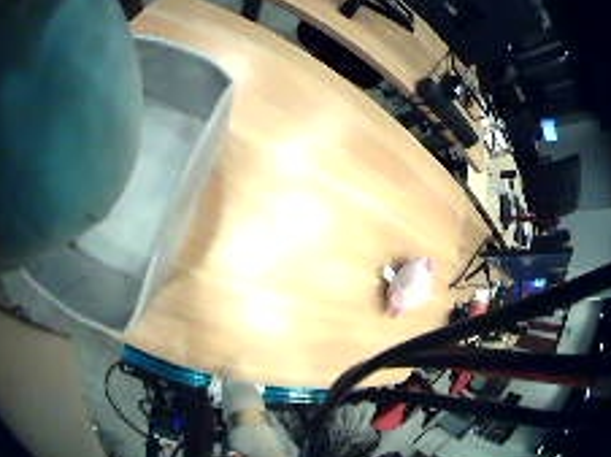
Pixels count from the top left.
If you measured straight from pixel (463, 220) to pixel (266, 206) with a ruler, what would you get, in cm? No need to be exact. 76 cm
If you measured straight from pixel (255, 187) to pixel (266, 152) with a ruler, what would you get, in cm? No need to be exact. 7 cm
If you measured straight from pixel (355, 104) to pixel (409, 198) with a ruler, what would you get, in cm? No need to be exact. 30 cm
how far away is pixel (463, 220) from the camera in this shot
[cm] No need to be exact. 68 cm
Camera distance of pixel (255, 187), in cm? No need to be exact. 37 cm
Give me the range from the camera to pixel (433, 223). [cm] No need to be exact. 59 cm
